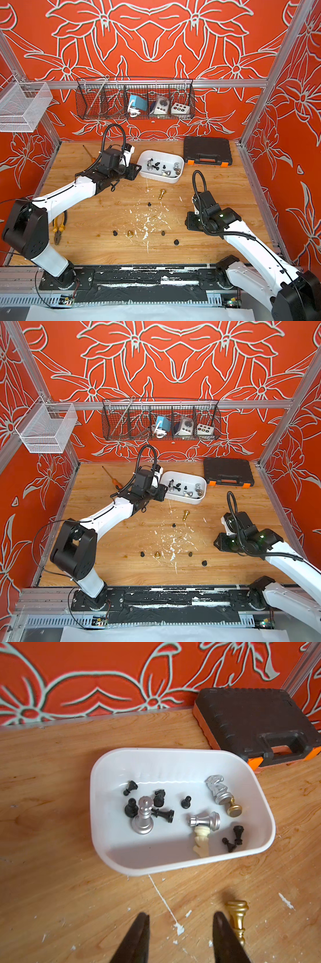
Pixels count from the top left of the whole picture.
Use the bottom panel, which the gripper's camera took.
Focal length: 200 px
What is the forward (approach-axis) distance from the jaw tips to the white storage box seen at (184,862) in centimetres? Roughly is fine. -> about 11 centimeters
